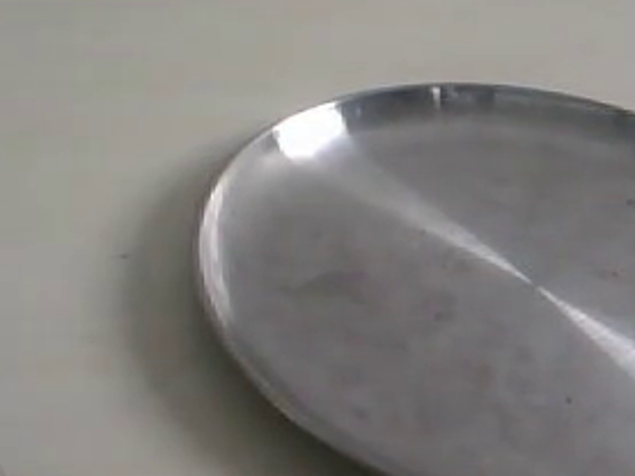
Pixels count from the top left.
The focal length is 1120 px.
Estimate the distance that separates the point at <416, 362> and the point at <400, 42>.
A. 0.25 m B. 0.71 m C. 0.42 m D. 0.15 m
A
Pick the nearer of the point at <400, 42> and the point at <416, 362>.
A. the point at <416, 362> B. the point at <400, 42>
A
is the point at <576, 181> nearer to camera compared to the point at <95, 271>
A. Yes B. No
B
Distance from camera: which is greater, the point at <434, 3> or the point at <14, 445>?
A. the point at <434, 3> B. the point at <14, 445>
A
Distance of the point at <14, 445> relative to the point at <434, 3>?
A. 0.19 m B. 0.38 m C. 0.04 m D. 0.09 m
B
